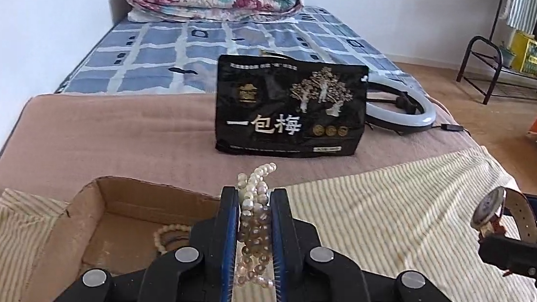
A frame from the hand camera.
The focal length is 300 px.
At full length, the black snack bag measures close to 23.0 cm.
For the cardboard box located at 106,229 versus the clothes rack, the deeper object is the clothes rack.
The camera's distance to the black snack bag comes out to 44.5 cm.
